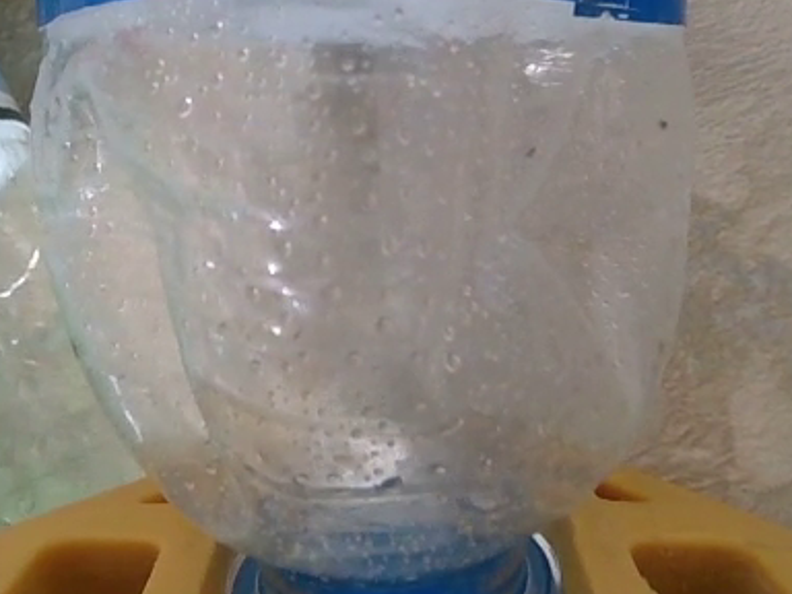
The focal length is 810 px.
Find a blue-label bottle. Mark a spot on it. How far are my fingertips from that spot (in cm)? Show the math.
Where the fingertips would meet: pixel (399, 492), depth ≈ 9.4 cm
Blue-label bottle: pixel (359, 227), depth ≈ 5.6 cm
Ahead = object depth - fingertip depth = 5.6 - 9.4 = -3.8 cm
Right of the fingertips ≈ -0.3 cm
Down from the fingertips ≈ -3.2 cm
Total distance = √(ahead² + right² + down²) = √((-3.8)² + (-0.3)² + (-3.2)²) = 5.0 cm
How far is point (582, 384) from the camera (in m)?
0.064
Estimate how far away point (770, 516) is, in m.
0.092
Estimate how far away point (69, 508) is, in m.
0.077
